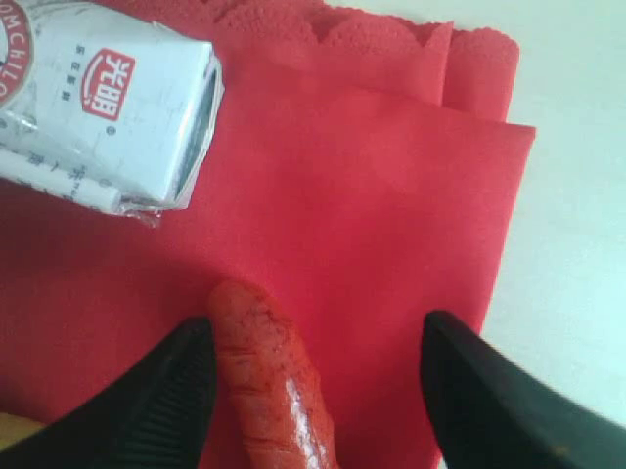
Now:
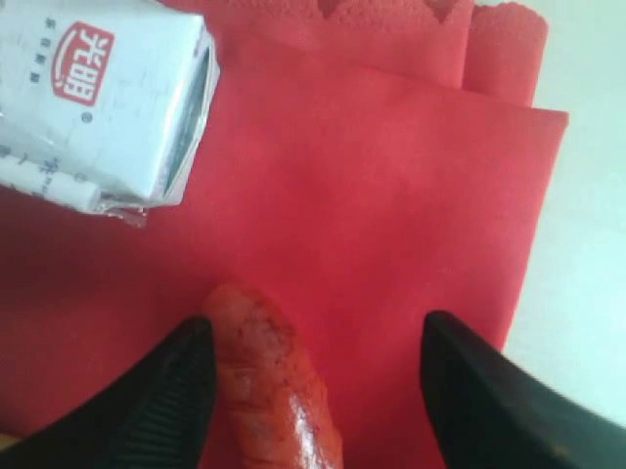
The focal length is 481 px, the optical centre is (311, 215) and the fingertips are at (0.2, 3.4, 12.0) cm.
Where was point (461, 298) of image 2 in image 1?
[441, 293]
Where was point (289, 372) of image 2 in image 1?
[286, 359]
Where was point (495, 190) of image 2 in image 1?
[471, 196]
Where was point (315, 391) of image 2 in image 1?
[309, 376]
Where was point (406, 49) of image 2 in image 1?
[391, 70]
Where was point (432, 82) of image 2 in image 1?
[415, 99]
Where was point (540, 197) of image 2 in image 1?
[511, 203]
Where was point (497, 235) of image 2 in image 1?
[473, 237]
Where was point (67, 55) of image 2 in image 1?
[95, 76]
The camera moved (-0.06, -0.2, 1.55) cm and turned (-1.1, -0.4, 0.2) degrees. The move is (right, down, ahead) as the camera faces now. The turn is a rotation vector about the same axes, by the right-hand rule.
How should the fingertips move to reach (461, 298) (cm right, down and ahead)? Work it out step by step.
Same point in image 1: (441, 293)
Lens distortion: small
With the camera's turn undone = (441, 293) rotated by (1.1, 0.4, -0.2) degrees = (444, 283)
Disparity in x = 444 - 461 = -17 px
Pixels from centre = 444 - 311 = 133 px
Depth = (focal length * move right - pixels from centre * move ahead) / disparity = (481 * (-0.06) - 133 * 1.55) / (-17) = (-28.86 - 206.15) / (-17) = -235.01 / (-17) = 13.8 cm
Right of the camera = (x - centre x) * depth / focal length = (461 - 311) * 13.8 / 481 = 4.3 cm
Down from the camera = (y - centre y) * depth / focal length = (298 - 215) * 13.8 / 481 = 2.4 cm
Offset = (right, down, depth) - fingertips = (4.3, 2.4, 13.8) - (0.2, 3.4, 12.0) = (4.1, -1.0, 1.8) cm
Between the fingers? no
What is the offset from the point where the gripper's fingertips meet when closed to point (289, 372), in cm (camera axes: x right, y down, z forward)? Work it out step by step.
Same point in image 1: (286, 359)
Lens distortion: small
With the camera's turn undone = (286, 359) rotated by (1.1, 0.4, -0.2) degrees = (290, 349)
Disparity in y = 349 - 372 = -23 px
Pixels from centre = 349 - 215 = 134 px
Depth = (focal length * move down - pixels from centre * move ahead) / disparity = (481 * (-0.2) - 134 * 1.55) / (-23) = (-96.2 - 207.7) / (-23) = -303.9 / (-23) = 13.2 cm
Right of the camera = (x - centre x) * depth / focal length = (289 - 311) * 13.2 / 481 = -0.6 cm
Down from the camera = (y - centre y) * depth / focal length = (372 - 215) * 13.2 / 481 = 4.3 cm
Offset = (right, down, depth) - fingertips = (-0.6, 4.3, 13.2) - (0.2, 3.4, 12.0) = (-0.8, 0.9, 1.2) cm
Between the fingers? maybe
